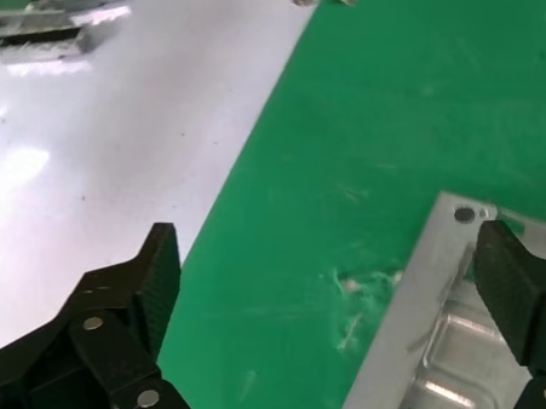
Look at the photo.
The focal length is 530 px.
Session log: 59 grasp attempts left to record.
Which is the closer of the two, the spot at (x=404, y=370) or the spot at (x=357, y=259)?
the spot at (x=404, y=370)
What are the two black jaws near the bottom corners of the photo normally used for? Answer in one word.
Gripping
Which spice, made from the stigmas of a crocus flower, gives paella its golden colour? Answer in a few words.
Saffron
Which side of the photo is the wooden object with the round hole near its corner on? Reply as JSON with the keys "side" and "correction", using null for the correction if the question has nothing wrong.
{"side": "right", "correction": "The object with the round hole looks like silver metal, not wood."}
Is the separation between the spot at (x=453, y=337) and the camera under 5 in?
no
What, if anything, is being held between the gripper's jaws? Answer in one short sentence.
Nothing is being held between the gripper's jaws.
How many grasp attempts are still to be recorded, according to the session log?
59 grasp attempts
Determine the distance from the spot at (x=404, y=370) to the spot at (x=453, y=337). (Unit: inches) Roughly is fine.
1 in
